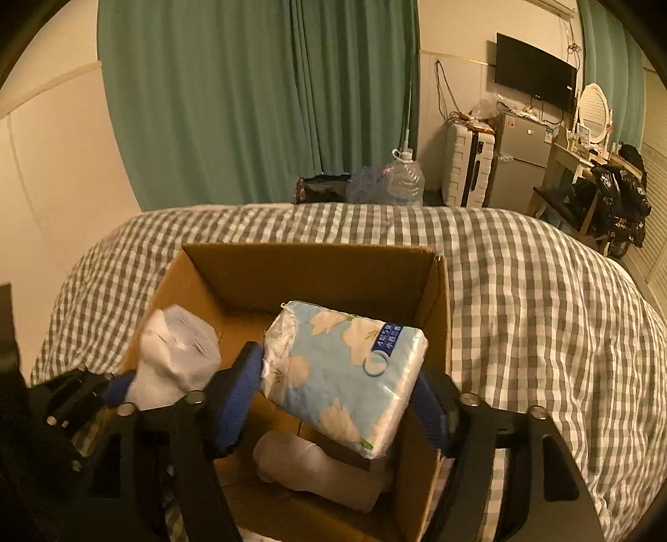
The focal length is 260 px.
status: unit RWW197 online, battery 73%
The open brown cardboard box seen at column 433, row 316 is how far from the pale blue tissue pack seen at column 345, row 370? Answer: Estimated: 88 mm.
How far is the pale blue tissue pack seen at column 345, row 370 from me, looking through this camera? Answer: That's 92 mm.
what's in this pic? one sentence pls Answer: Robot gripper arms holding a soft floral package over an open container on a bed, with a cluttered bedroom behind.
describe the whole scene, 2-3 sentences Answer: Two black gripper arms with blue pads reach over an open cardboard box on a checked bedspread, and a pale blue floral pack is held between two of the pads. A crumpled white cloth-like item is at the left and a pale rounded object lies in the box. Behind the bed are green curtains, a suitcase, a small fridge, a wall-mounted screen and a table with an oval mirror.
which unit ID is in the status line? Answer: RWW197
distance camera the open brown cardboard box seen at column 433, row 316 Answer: Approximately 155 mm.
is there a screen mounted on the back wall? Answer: yes, a black one
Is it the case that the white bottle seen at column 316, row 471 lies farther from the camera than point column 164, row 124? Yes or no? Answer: no
